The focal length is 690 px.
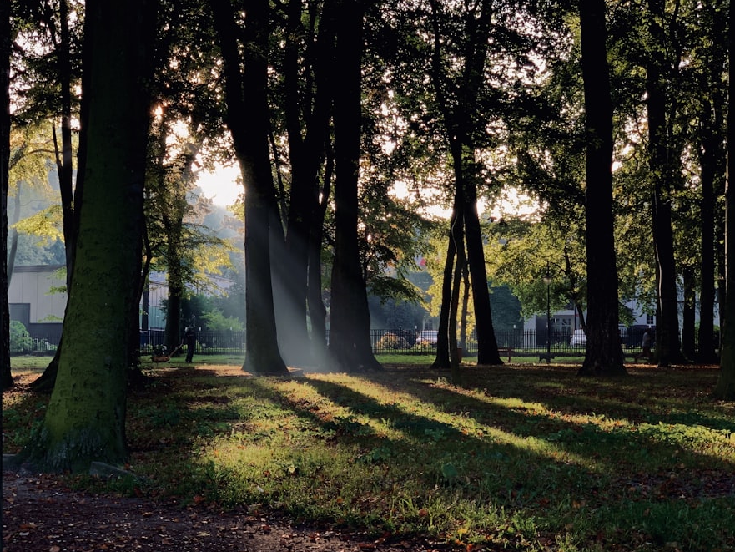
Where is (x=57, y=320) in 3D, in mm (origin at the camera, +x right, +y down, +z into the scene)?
(-24304, 3467, 54873)

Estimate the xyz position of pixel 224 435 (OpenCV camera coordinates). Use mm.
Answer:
(-1954, 2184, 9542)

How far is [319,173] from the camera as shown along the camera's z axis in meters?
30.1

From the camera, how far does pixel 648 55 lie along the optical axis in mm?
22088

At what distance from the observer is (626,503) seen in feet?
19.5

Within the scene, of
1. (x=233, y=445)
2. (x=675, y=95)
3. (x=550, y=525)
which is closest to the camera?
(x=550, y=525)

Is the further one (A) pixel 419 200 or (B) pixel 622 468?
(A) pixel 419 200

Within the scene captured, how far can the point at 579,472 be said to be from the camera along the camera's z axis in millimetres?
7072

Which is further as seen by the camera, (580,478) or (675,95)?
(675,95)

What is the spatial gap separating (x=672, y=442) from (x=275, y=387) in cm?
919

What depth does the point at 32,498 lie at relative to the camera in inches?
253

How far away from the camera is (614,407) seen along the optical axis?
12.2 m

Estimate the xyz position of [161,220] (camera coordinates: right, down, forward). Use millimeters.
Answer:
(-9123, -2437, 30981)

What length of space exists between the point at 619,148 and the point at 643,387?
1703 cm

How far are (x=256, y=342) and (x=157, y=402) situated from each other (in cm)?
648

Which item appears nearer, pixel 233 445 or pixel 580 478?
pixel 580 478

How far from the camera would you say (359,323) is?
70.5 feet

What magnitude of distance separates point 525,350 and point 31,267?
139 feet

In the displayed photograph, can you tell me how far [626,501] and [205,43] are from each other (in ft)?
45.1

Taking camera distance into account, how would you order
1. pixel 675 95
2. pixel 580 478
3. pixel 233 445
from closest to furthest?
pixel 580 478 → pixel 233 445 → pixel 675 95

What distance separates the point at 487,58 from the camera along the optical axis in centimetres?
1603

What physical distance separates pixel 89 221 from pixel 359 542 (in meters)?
4.85

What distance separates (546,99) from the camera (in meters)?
16.4
